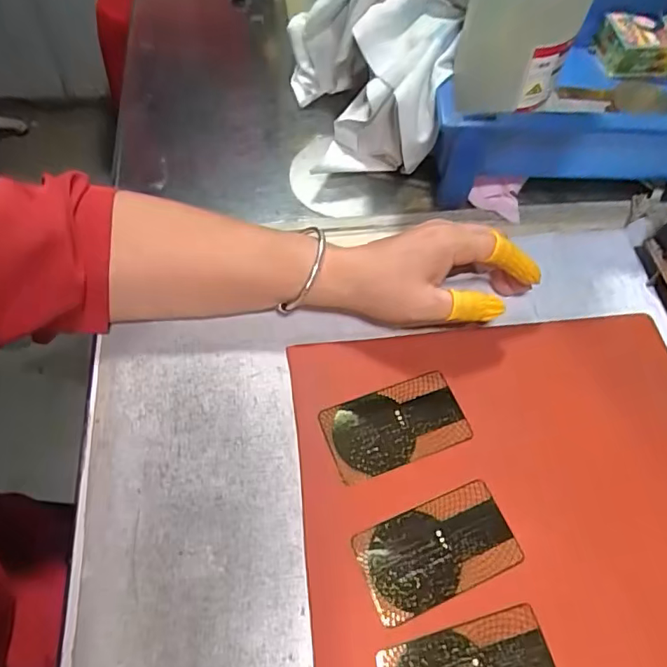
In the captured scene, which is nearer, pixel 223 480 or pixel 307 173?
pixel 223 480

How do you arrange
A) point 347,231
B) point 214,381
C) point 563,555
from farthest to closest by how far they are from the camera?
point 347,231, point 214,381, point 563,555

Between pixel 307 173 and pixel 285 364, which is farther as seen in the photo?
pixel 307 173

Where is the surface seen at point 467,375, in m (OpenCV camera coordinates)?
(0.087, 0.027, 0.334)

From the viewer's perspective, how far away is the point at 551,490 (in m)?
0.308

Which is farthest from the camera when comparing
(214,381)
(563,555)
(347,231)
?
(347,231)

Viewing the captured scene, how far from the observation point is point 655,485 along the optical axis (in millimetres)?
327

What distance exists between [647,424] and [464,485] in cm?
14.2

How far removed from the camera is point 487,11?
30.2cm

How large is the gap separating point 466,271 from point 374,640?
0.812 ft

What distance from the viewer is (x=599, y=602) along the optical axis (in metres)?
0.284

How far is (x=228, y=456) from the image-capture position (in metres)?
0.309

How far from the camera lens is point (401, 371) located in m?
0.332

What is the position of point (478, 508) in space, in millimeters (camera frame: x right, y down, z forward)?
(83, 100, 294)

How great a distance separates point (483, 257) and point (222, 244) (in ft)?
0.530

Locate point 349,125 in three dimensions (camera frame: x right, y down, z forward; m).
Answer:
(0.014, -0.173, 0.427)

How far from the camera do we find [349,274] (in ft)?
1.057

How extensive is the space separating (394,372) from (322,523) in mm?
103

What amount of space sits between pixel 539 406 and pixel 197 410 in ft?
0.714

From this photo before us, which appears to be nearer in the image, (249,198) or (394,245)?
(394,245)

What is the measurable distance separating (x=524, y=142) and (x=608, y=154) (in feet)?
0.243

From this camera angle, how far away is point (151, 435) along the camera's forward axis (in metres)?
0.314

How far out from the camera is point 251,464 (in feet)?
1.009
